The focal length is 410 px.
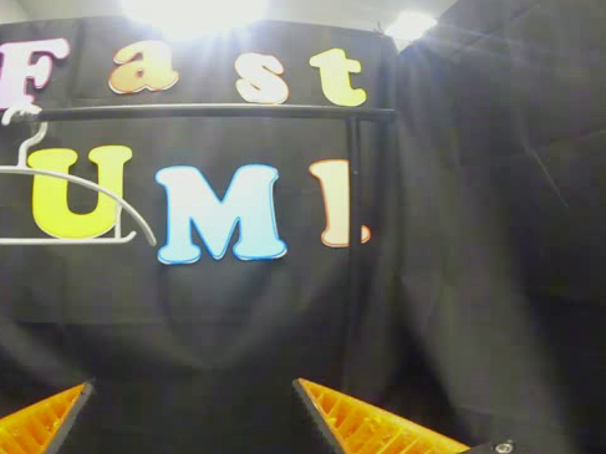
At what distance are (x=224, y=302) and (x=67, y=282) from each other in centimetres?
42.5

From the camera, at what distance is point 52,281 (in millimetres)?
894

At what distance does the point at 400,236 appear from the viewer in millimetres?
1197

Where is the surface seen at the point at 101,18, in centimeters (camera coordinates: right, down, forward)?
(-67.6, -86.5, 111.6)

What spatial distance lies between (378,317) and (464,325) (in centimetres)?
33.0

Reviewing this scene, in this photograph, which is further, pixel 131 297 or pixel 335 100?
pixel 335 100

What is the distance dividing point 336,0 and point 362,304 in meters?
2.618

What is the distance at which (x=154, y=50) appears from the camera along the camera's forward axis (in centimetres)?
116.5

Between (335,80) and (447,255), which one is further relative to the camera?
(335,80)

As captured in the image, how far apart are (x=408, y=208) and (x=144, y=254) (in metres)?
0.761

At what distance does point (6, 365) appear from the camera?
31.27 inches

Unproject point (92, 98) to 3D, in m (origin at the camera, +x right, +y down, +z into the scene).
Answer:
(-0.643, -0.463, 1.066)

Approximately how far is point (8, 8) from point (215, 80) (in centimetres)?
243.9

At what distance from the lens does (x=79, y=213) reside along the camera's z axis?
982 mm

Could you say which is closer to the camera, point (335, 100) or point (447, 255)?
point (447, 255)

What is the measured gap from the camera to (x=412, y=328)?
975mm

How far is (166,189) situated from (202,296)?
0.354 meters

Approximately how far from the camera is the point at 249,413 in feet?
3.253

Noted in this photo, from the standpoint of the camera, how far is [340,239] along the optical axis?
118.1 centimetres

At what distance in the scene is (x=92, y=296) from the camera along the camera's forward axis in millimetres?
918

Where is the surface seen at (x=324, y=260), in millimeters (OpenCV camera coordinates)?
(63, 109, 1147)
